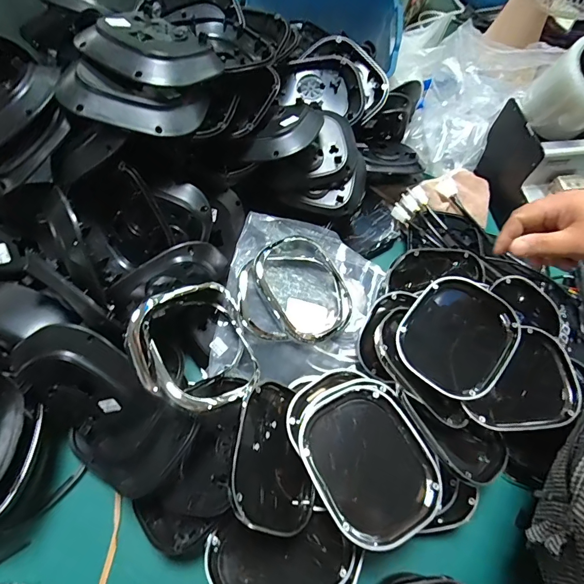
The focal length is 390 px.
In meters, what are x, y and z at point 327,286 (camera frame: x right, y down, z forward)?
(0.050, -0.008, 0.547)

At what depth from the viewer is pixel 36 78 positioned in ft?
1.32

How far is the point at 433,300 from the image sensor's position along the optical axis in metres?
0.49

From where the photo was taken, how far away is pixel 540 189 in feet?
1.99

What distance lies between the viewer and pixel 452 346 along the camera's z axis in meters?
0.50

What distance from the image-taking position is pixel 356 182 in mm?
560

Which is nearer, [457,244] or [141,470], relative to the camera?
[141,470]

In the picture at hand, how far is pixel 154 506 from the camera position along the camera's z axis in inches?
16.45

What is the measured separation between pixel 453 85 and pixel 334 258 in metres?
0.38

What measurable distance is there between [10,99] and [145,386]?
0.32 m

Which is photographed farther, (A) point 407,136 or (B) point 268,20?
(A) point 407,136

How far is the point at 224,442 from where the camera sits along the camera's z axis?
43.6 cm

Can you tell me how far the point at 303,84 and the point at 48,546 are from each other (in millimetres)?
681

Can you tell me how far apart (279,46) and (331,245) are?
30.3 cm

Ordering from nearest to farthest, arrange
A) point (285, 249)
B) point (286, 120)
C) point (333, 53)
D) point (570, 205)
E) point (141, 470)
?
1. point (570, 205)
2. point (141, 470)
3. point (286, 120)
4. point (285, 249)
5. point (333, 53)

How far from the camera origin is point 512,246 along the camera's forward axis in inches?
15.22

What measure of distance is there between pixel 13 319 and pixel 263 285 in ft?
0.89

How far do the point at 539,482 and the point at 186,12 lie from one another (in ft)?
2.56

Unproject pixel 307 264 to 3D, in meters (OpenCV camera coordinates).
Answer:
(0.022, -0.038, 0.533)

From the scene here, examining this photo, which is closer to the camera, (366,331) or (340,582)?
(340,582)

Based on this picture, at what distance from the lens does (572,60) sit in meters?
0.51

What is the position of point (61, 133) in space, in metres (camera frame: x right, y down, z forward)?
(-0.239, -0.165, 0.402)

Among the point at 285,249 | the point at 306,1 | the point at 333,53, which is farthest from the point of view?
the point at 306,1
